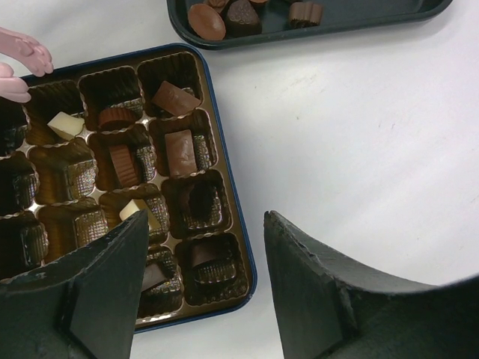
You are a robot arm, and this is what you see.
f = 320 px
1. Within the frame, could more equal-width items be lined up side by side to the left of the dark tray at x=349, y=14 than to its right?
yes
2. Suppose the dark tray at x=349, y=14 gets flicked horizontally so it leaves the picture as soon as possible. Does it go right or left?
right
